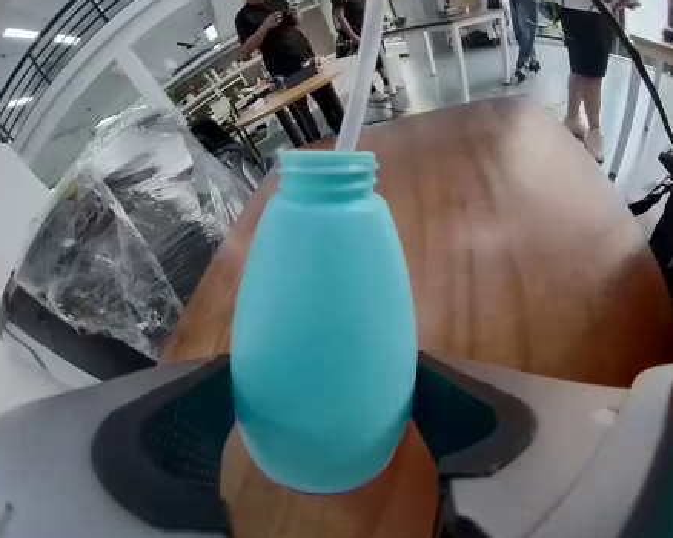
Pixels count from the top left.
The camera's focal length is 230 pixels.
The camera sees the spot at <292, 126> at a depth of 5 ft.
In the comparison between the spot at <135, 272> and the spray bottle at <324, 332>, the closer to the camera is the spray bottle at <324, 332>.
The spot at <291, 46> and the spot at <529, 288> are 7 ft apart.
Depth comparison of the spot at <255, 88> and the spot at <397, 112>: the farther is the spot at <255, 88>.
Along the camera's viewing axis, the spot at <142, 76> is 6 ft out.
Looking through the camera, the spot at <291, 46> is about 4 ft away.
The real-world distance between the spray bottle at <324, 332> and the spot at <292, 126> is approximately 6 ft.
